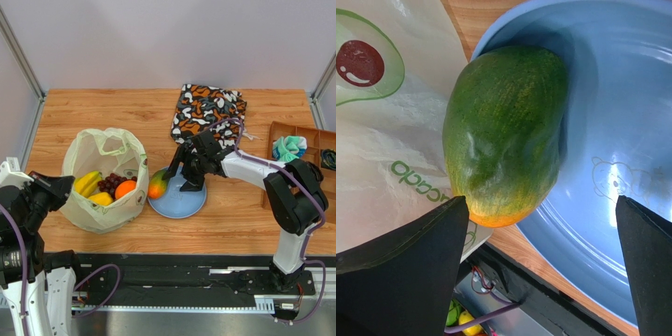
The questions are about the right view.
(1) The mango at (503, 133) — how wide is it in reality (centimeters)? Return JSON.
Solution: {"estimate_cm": 5.5}
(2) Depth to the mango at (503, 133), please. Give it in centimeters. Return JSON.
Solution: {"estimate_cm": 12.7}
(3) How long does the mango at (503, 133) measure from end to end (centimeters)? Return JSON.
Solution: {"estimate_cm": 8.9}
